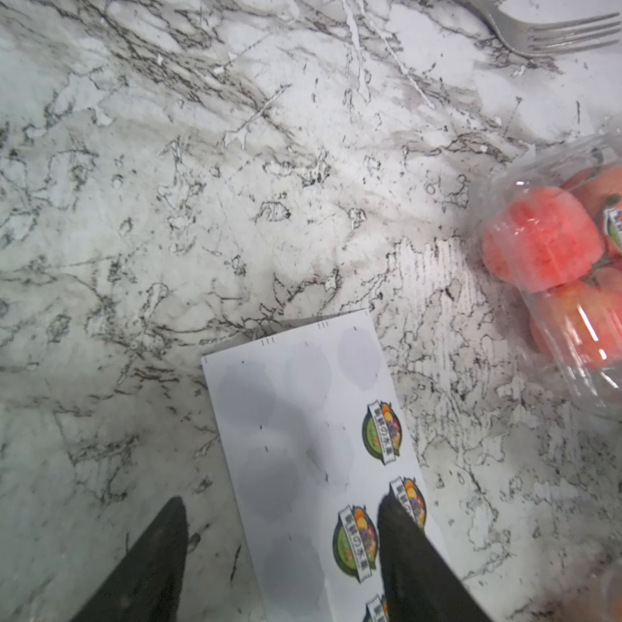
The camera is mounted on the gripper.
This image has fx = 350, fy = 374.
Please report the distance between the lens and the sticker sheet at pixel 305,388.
From the viewpoint of this photo, the sticker sheet at pixel 305,388 is 132 millimetres away.
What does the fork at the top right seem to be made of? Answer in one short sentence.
It seems to be made of metal.
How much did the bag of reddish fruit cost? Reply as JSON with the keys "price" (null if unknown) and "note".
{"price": null, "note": "The price can't be told from the photo."}
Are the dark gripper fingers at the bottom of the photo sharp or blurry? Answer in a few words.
Blurry and out of focus.
